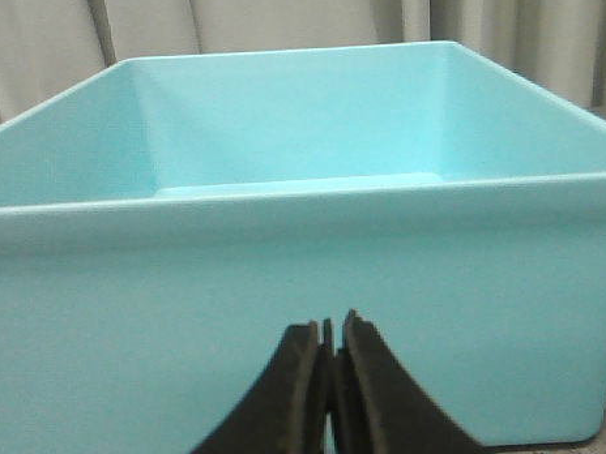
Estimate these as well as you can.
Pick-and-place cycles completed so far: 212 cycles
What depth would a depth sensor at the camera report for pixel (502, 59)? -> approx. 27.4 inches
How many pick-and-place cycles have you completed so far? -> I have completed 212 cycles so far.
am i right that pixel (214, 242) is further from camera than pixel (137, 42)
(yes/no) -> no
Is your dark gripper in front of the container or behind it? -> My dark gripper is in front of the container.
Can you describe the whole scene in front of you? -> A large, open, light-blue container with a rim fills most of the view, and the part of its inside that I can see looks empty. The dark tips of my gripper reach up from the bottom edge in front of it. Behind it is a pale, greyish-beige background with vertical folds or panels.
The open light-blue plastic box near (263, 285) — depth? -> approx. 7.4 inches
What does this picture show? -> It shows a close view of an open light-blue container, with the dark tips of my gripper in front of it and a pale background behind.
